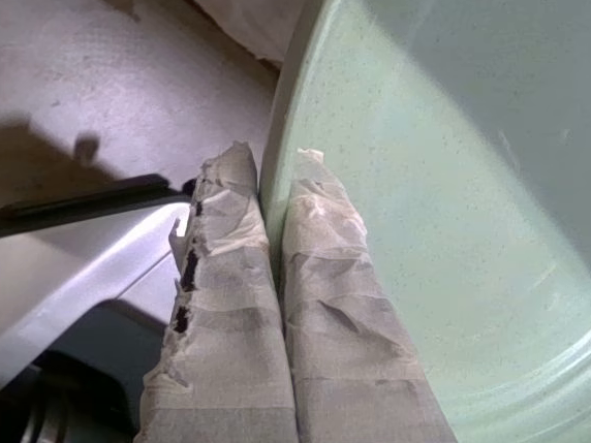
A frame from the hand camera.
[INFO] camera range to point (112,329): 47.3 centimeters.
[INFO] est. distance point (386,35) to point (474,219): 6.0 centimeters.
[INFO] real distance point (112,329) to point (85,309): 2.6 centimeters.
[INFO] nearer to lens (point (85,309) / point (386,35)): Point (386,35).
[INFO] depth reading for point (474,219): 18.3 centimeters.
